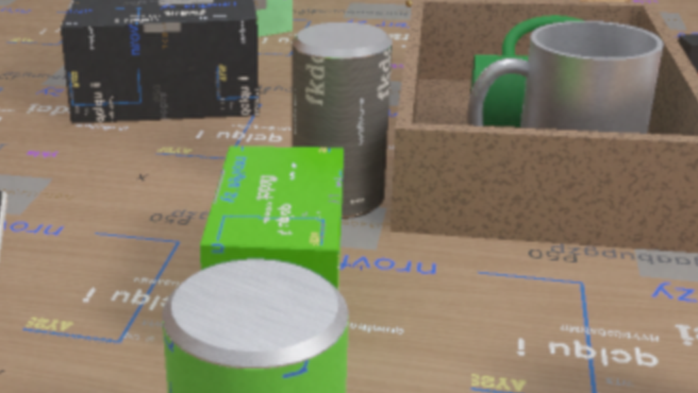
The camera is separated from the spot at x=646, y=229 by 25.8 in.
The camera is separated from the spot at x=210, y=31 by 31.9 in.
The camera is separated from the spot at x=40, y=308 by 22.6 in.
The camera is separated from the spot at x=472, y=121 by 27.5 in.
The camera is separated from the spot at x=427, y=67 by 36.4 in.
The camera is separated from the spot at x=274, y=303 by 15.3 in.
